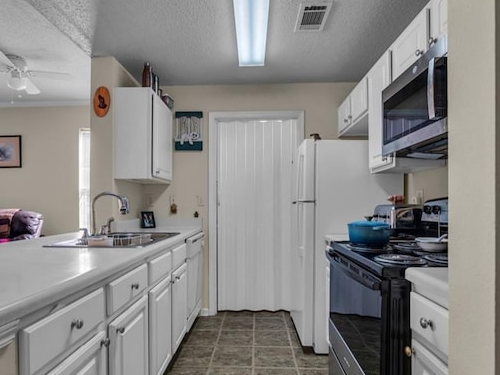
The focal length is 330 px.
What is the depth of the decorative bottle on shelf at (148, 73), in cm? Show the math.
Edge pixels: (148, 62), (146, 87)
Actual size ≈ 21.4 cm
Size in pixels = √((148 − 146)² + (87 − 62)²) = 25 px
Distance = focal length × actual size / size in pixels = 330 × 21.4 / 25 = 282.5 cm
